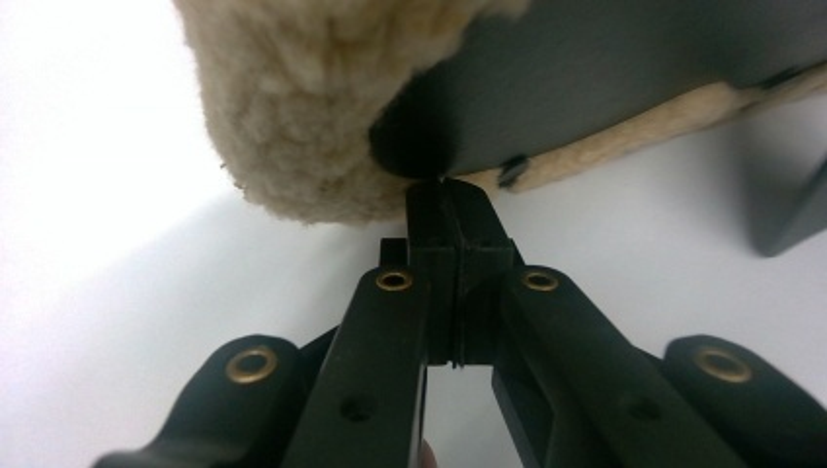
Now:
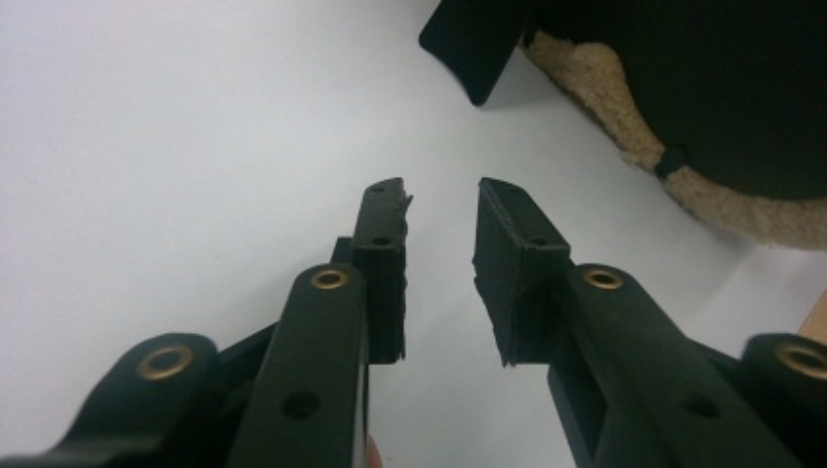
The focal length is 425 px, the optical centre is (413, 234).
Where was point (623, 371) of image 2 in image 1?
on the gripper
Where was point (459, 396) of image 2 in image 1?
out of view
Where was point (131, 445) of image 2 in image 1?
on the gripper
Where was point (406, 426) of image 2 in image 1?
out of view
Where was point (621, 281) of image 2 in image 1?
on the gripper
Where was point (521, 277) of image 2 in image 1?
on the gripper
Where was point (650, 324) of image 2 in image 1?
on the gripper
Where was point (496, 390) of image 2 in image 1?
out of view
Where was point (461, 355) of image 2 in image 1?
out of view
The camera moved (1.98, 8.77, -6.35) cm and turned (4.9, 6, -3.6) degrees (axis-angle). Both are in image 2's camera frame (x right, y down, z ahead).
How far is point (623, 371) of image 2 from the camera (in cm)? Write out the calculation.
Match in image 1: it moves with the camera, so can't triangulate
Estimated depth ≈ 5.7 cm
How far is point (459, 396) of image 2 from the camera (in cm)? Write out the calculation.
Match in image 1: out of view, so can't triangulate
Estimated depth ≈ 12.7 cm
